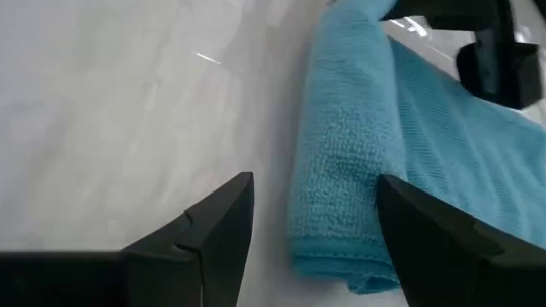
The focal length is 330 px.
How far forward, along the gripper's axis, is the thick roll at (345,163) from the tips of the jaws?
0.7 cm
